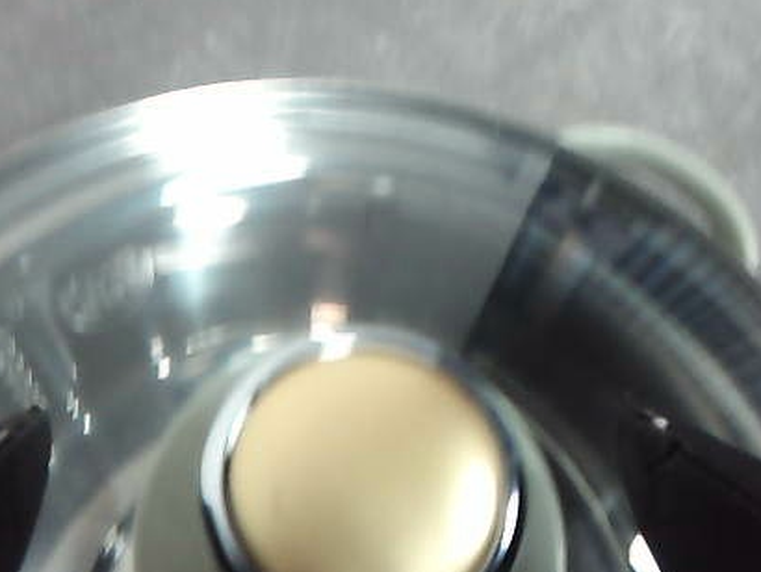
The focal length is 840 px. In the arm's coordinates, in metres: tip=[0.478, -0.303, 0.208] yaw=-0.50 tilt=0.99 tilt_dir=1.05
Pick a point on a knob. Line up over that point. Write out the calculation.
Knob: pixel (368, 491)
Spot straight below the gripper: (334, 430)
Error right in the picture: about 0.005 m
Error up in the picture: about -0.013 m
Picture right, in the arm's axes = (cos(yaw), sin(yaw)) = (cos(-0.50), sin(-0.50)) = (0.878, -0.479)
Picture up, in the arm's axes = (-sin(yaw), cos(yaw)) = (0.479, 0.878)
Move = error right * picture right + error up * picture up = 0.005 * (0.878, -0.479) + (-0.013) * (0.479, 0.878) = (-0.002, -0.014) m
Target = tip + move = (0.478, -0.303) + (-0.002, -0.014) = (0.476, -0.317) m
Length of the move = sqrt((-0.002)^2 + (-0.014)^2) = 0.014 m
Lined up before the move (within 0.02 m)? 0.014 < 0.02, so yes
